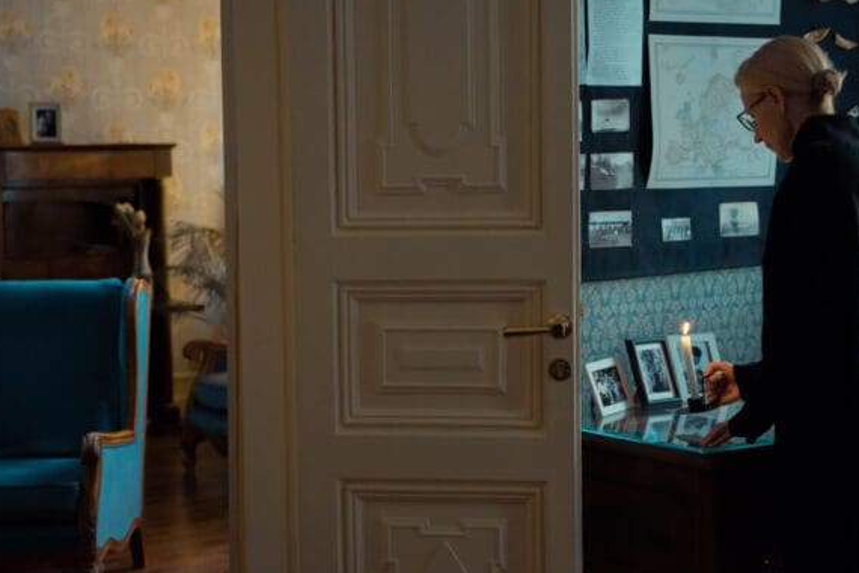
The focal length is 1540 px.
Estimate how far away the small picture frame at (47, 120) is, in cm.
790.2
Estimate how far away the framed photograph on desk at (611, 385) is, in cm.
391.6
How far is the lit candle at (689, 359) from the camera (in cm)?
397.4
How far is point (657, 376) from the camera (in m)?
3.99
